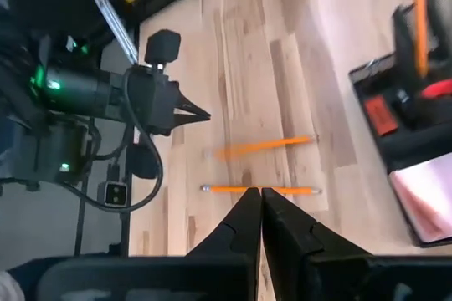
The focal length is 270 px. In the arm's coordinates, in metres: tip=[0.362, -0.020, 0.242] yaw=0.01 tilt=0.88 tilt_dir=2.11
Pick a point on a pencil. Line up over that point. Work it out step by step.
Pencil: at (295, 191)
Going straight down, the gripper lands at: (360, 234)
Error right in the picture ≈ -0.071 m
Error up in the picture ≈ 0.057 m
Picture right, in the arm's axes = (cos(yaw), sin(yaw)) = (cos(0.01), sin(0.01)) = (1.000, 0.010)
Picture up, in the arm's axes = (-sin(yaw), cos(yaw)) = (-0.010, 1.000)
Move = error right × picture right + error up × picture up = -0.071 × (1.000, 0.010) + 0.057 × (-0.010, 1.000) = (-0.072, 0.056) m
Target = tip + move = (0.362, -0.020) + (-0.072, 0.056) = (0.290, 0.036) m
Length of the move = √((-0.072)² + 0.056²) = 0.091 m
Already lined up (within 0.02 m)? 0.091 ≥ 0.02, so no
